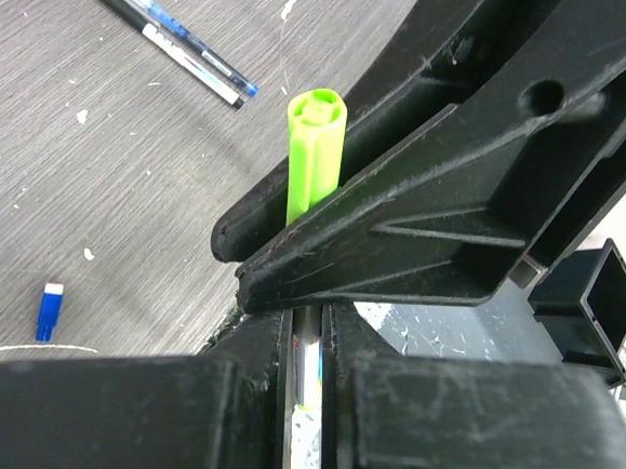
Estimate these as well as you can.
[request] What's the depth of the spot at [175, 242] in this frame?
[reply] About 34.9 cm
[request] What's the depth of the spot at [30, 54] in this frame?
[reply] About 31.0 cm
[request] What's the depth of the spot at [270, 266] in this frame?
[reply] About 9.4 cm
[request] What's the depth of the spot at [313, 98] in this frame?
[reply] About 8.8 cm
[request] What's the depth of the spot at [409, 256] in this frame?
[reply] About 11.6 cm
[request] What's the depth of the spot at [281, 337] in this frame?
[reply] About 9.0 cm
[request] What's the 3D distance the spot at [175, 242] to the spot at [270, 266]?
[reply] About 27.5 cm
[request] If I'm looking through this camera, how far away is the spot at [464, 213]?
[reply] About 11.5 cm
